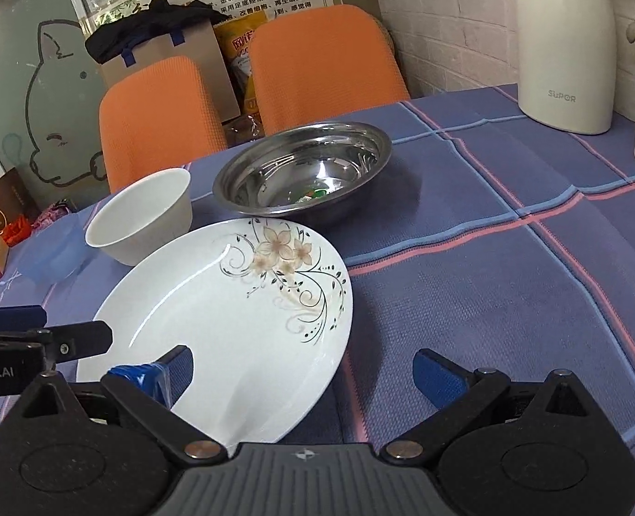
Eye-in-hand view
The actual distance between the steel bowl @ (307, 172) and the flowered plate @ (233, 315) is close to 13.9 cm.
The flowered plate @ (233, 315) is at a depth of 20.6 cm.
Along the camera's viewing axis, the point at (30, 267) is 27.4 cm out.
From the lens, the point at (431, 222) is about 22.9 cm away.
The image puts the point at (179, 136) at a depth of 75.3 cm.
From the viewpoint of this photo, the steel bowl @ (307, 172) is 28.3 cm away.
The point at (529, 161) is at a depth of 25.5 cm.
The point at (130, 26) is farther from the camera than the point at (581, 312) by 64.2 cm.
